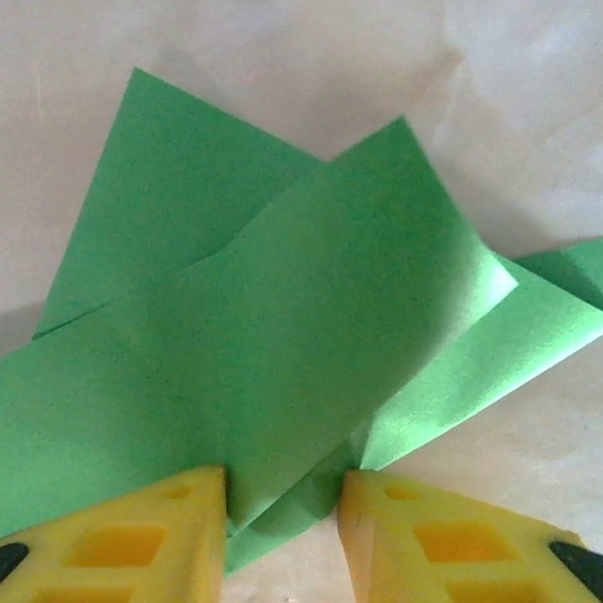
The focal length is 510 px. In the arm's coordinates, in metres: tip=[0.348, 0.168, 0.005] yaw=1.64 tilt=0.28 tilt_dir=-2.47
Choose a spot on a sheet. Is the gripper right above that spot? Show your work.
Sheet: at (302, 333)
Where the gripper would land: (292, 490)
Offset right in the picture: about 0.002 m
Offset up in the picture: about 0.031 m
Picture right, in the arm's axes = (cos(yaw), sin(yaw)) = (cos(1.64), sin(1.64)) = (-0.069, 0.998)
Picture up, in the arm's axes = (-sin(yaw), cos(yaw)) = (-0.998, -0.069)
Move = offset right * picture right + offset up * picture up = 0.002 * (-0.069, 0.998) + 0.031 * (-0.998, -0.069) = (-0.031, 0.000) m
New position = tip + move = (0.348, 0.168) + (-0.031, 0.000) = (0.317, 0.168) m
Distance to move = sqrt((-0.031)^2 + 0.000^2) = 0.031 m
Lined up (within 0.02 m)? 0.031 >= 0.02, so no
